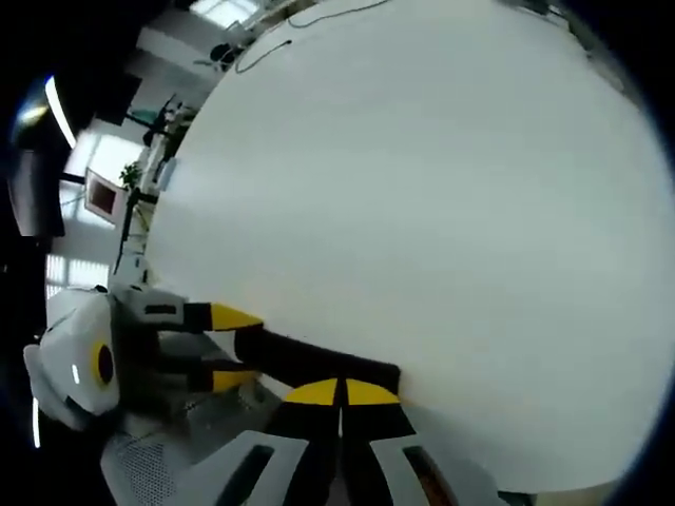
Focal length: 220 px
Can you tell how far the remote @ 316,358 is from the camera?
It's about 14.3 cm away.
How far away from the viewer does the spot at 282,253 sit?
It's roughly 18.6 cm from the lens.
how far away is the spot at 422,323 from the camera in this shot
Estimated at 12.2 cm.
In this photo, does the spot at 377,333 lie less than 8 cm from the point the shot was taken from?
No
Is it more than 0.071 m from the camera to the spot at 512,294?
Yes
